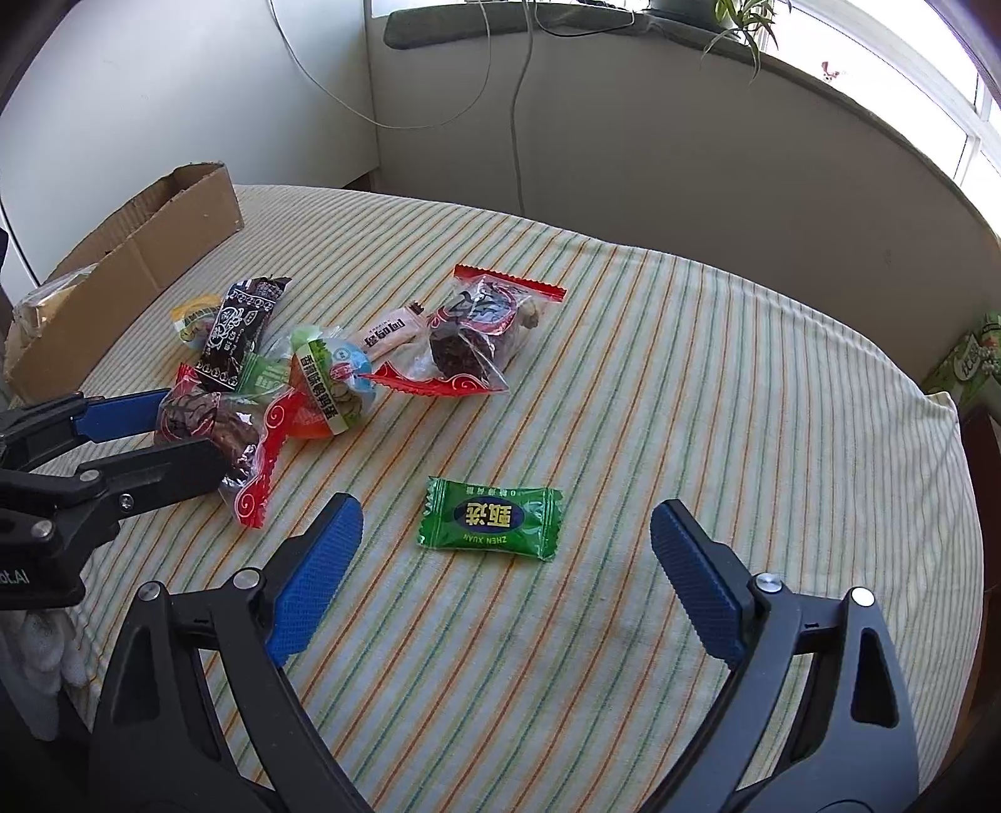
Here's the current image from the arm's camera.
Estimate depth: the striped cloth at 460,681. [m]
Maybe 0.094 meters.
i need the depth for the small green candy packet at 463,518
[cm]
The small green candy packet at 463,518 sits about 12.4 centimeters away.
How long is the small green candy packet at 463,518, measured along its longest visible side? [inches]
It's about 1.8 inches long.
